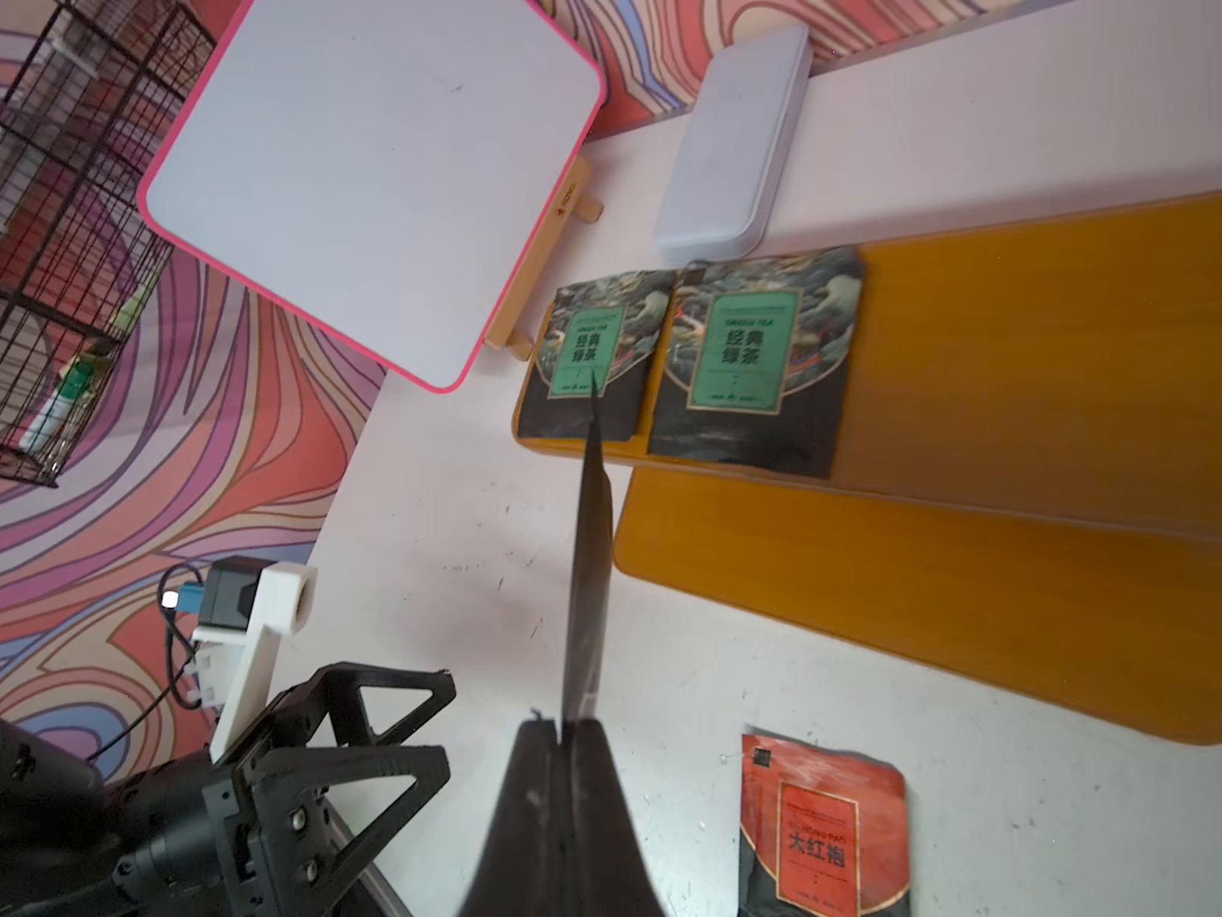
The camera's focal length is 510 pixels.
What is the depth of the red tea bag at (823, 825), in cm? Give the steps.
Actual span ≈ 8.0 cm
Edges: (741, 825), (906, 825)
Span in the image = 906 - 741 = 165 px
Depth = focal length × actual span / span in the image = 510 × 8.0 / 165 = 24.7 cm
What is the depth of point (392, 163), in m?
0.454
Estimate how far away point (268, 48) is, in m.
0.409
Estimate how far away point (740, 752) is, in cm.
29.9
